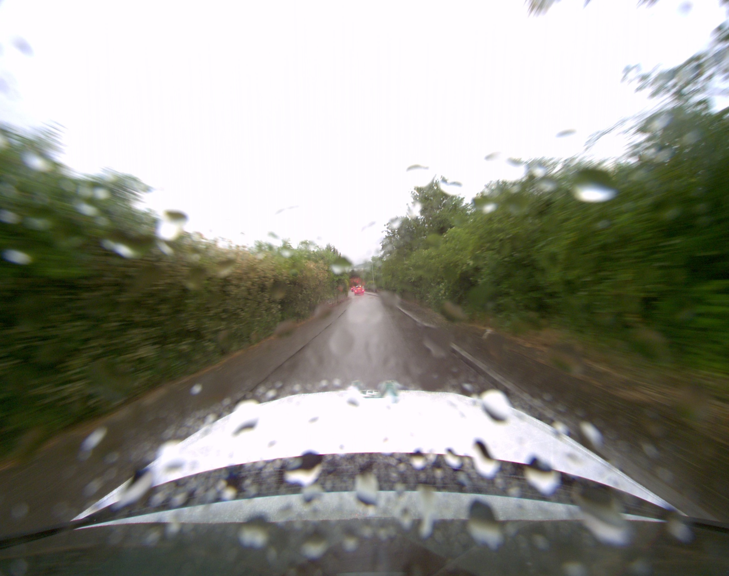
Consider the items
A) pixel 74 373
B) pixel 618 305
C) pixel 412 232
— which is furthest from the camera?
pixel 412 232

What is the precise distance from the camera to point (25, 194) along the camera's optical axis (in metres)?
2.40

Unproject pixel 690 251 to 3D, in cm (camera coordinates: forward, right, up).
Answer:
(302, 356, 38)

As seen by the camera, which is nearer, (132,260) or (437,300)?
(132,260)

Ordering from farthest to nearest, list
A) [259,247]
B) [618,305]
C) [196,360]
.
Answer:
1. [259,247]
2. [196,360]
3. [618,305]

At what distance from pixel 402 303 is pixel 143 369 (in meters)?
21.1

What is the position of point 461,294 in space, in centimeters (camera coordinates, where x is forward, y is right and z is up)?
(999, 336, -28)

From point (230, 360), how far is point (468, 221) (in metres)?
6.97

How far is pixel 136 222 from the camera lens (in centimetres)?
299

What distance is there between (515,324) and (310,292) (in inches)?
359

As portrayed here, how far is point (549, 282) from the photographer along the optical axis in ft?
16.7

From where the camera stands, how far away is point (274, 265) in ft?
28.3

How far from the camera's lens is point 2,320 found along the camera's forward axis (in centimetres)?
249

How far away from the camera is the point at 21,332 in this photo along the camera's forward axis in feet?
8.28

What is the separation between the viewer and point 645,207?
3389mm

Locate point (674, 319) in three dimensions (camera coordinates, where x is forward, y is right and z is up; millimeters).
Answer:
(3433, 3831, -415)

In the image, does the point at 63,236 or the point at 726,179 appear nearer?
the point at 63,236

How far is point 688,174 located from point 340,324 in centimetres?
1091

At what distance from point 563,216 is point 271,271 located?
7.50 metres

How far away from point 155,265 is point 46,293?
1065 mm

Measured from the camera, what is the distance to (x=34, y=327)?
2682mm

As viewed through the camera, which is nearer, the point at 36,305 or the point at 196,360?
the point at 36,305

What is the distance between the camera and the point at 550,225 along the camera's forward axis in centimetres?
446
